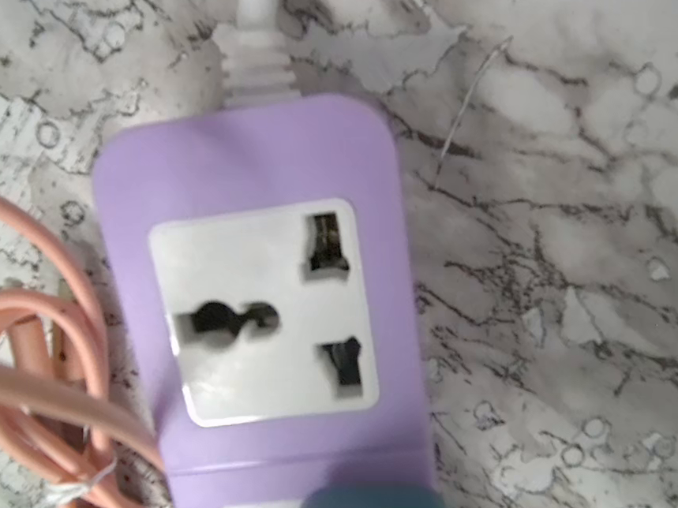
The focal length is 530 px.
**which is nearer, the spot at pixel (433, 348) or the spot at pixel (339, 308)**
The spot at pixel (339, 308).

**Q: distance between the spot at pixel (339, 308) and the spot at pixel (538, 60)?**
Around 58 millimeters.

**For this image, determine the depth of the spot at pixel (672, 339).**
Around 106 millimeters.

